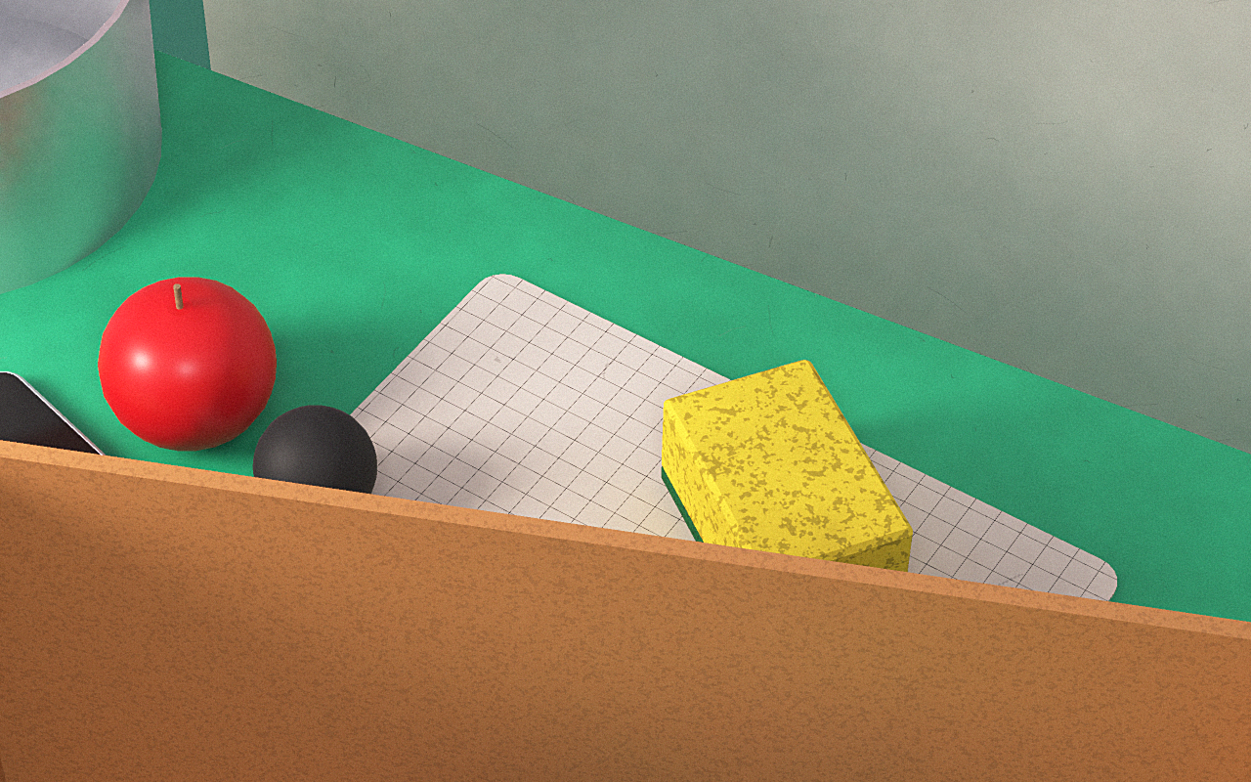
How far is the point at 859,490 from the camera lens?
99.4 centimetres

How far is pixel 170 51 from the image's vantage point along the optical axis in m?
2.621

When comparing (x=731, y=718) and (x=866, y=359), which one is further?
(x=866, y=359)

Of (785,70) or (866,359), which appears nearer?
(866,359)

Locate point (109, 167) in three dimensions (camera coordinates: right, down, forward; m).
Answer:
(-0.192, -0.083, 1.107)

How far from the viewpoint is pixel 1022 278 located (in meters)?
1.469

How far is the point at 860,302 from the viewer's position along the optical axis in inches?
60.49

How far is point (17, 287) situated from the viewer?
3.644 feet

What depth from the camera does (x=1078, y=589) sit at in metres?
1.019

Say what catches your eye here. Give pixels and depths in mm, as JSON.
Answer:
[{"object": "sponge", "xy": [779, 472], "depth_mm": 999}]

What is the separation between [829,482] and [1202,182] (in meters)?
0.444

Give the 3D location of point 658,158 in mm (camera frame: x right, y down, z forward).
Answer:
(17, -120, 1536)

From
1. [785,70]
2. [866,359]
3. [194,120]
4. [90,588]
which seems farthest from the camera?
[785,70]

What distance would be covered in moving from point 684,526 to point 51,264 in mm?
265

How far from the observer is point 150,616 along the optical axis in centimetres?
87.2

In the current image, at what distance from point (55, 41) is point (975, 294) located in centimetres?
50.9

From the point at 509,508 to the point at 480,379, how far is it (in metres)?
0.063

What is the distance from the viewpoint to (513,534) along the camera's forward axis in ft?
2.671
